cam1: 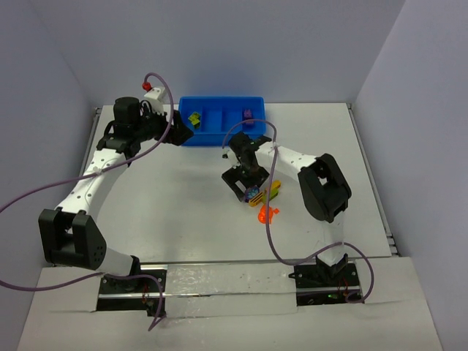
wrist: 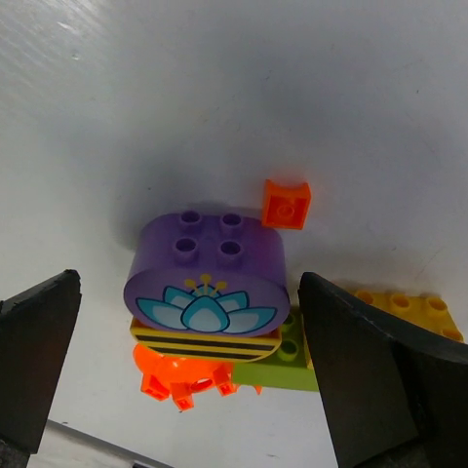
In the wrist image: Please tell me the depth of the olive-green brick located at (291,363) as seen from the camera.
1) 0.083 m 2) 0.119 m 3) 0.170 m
3
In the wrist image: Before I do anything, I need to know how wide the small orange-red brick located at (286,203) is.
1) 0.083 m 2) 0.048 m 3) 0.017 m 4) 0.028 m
3
